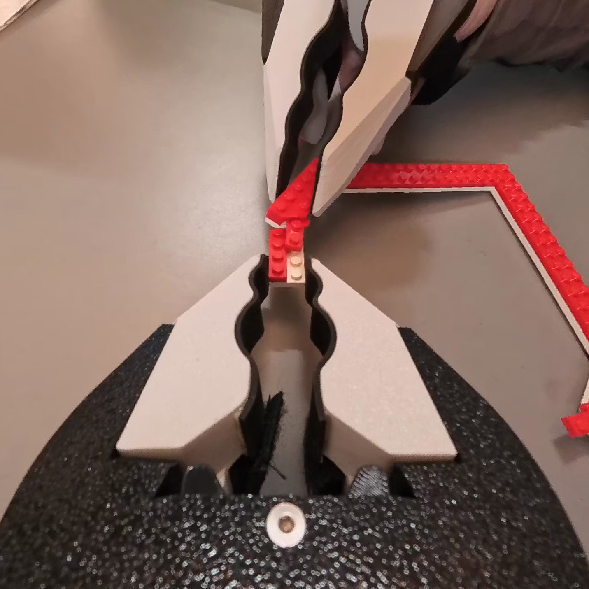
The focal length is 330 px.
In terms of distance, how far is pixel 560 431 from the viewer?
15.9 centimetres

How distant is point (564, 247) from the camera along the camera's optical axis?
8.18 inches

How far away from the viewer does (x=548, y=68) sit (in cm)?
29.3

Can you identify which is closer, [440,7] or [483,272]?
[440,7]

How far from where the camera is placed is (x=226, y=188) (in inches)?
7.56

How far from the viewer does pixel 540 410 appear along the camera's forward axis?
16.1 cm

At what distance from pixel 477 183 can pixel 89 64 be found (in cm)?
26.7

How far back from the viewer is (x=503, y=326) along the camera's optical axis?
0.179 m

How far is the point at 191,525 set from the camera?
49 mm

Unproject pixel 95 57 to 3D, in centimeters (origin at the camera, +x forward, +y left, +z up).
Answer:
(22.4, 13.8, 16.4)

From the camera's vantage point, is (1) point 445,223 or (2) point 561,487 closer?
(2) point 561,487

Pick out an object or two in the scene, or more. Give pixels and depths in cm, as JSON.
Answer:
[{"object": "grey tabletop", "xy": [59, 199], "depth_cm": 17.3}]

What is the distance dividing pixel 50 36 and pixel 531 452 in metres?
0.383

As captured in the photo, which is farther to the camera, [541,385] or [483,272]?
[483,272]

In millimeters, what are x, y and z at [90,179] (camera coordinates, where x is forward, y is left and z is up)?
(182, 114, 65)

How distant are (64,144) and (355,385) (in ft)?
0.708

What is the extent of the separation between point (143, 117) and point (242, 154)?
0.068m

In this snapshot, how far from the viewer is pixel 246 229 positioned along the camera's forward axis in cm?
18.2
